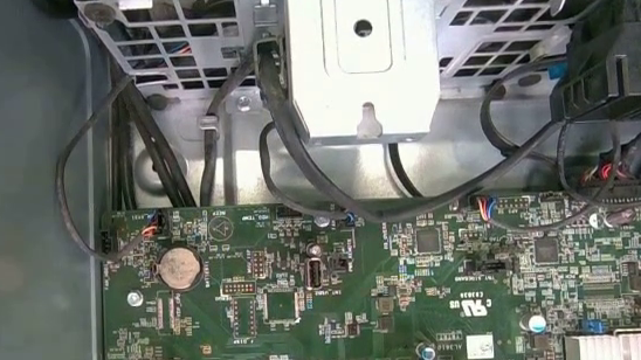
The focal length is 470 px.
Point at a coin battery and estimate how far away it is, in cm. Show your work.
Pixel: (179, 269)
Opposite edges: (164, 283), (196, 252)
Span in the image = sqrt((196 - 164)**2 + (283 - 252)**2) = 45 px
Physical span ~ 2.1 cm
Distance from the camera = focal length * physical span / span in the image = 470 * 2.1 / 45 = 21.9 cm
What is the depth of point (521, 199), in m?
0.23
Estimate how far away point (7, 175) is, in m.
0.16
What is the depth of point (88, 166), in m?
0.23
